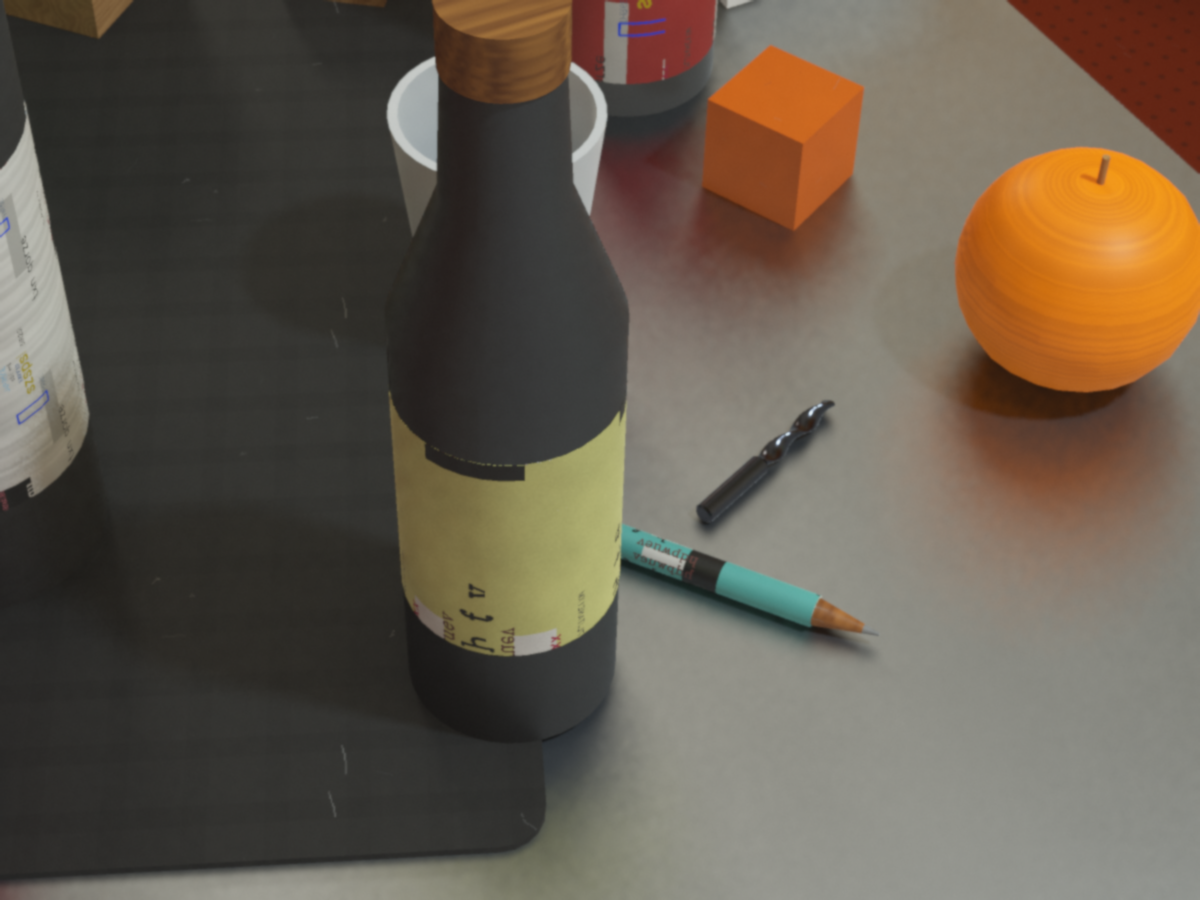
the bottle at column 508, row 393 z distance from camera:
53.1 centimetres.
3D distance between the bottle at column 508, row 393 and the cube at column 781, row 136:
26.3 centimetres.
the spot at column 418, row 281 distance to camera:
53.1 centimetres.
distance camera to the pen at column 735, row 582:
66.7 centimetres.
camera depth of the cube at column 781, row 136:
76.3 centimetres.
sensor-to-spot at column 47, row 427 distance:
63.0 centimetres.
